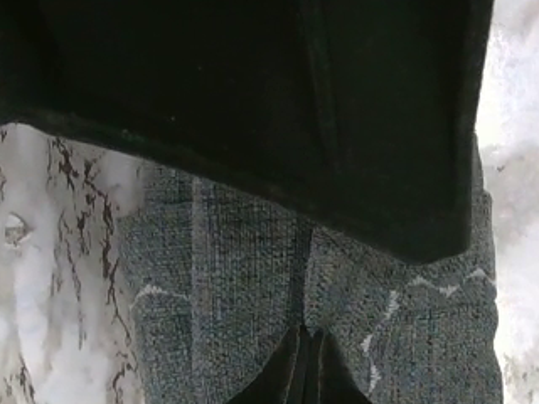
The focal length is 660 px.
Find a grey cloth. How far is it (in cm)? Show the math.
Position in the image: (226, 270)
Edges: (134, 318), (496, 312)
Apparent size = √((496 - 134)² + (318 - 312)²) = 362 px
Physical size ≈ 9.2 cm
Depth = focal length × physical size / apparent size = 660 × 9.2 / 362 = 16.8 cm
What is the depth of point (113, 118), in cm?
8.5
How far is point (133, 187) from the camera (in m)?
0.17
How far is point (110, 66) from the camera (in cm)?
8.4
